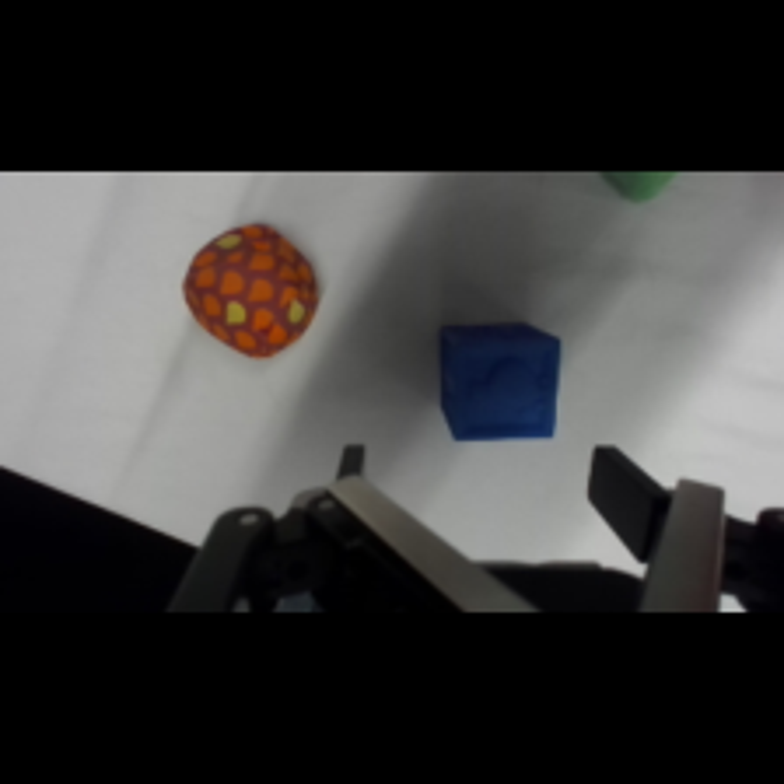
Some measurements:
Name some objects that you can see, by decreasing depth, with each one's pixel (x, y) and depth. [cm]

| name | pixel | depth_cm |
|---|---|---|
| blue cube block | [498, 383] | 22.8 |
| orange patterned ball | [253, 292] | 20.5 |

